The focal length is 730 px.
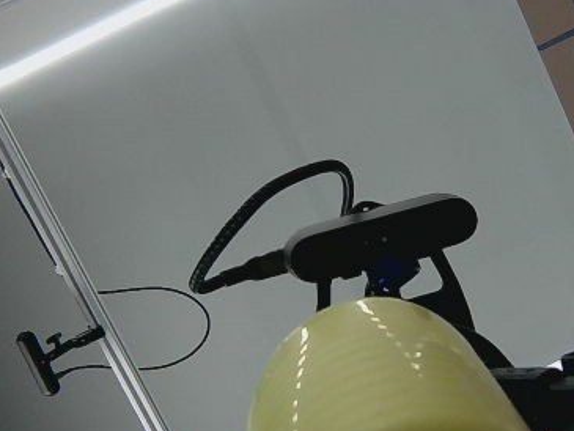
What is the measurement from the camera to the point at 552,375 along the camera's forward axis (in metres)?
0.266

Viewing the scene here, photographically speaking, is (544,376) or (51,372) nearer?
(544,376)

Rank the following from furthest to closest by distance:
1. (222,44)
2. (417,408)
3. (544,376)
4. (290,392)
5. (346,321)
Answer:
(222,44) → (544,376) → (346,321) → (290,392) → (417,408)

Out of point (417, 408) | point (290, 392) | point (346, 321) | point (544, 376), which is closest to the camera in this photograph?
point (417, 408)

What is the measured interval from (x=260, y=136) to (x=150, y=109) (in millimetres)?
363

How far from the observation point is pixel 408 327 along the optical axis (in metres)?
0.177

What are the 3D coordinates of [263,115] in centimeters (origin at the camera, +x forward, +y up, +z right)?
(241.6, 32.7, -7.6)

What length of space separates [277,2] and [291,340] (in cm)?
228.0

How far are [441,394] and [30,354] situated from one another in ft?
4.055

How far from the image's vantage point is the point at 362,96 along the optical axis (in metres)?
2.397

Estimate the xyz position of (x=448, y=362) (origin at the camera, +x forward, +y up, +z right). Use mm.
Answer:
(157, -32, 35)

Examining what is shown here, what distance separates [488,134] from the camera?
240.0 centimetres

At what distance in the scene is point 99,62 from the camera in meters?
2.406

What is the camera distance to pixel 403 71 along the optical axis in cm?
238.1

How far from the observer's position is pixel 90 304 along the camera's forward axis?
4.343 ft

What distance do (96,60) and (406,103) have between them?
3.294 feet

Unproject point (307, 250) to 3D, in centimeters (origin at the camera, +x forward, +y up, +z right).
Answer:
(32.9, -1.6, 0.9)

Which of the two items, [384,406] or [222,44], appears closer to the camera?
[384,406]

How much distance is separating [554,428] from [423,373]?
13.6 centimetres

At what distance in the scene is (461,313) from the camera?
31.1 cm

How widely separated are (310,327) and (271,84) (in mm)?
2255

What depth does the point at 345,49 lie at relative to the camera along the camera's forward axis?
2.376 metres

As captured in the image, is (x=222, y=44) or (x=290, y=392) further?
(x=222, y=44)
